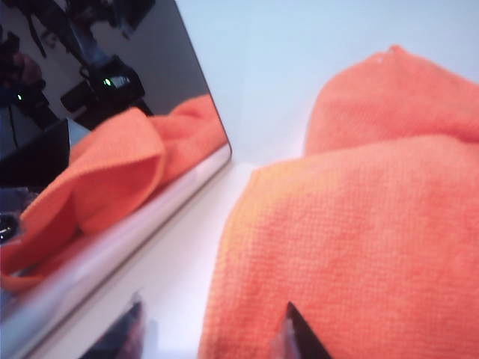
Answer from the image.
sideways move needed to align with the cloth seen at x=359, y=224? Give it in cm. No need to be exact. Right by 5 cm.
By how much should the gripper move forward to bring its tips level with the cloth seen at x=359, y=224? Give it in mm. 26 mm.
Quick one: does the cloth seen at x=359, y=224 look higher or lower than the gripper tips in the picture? Higher.
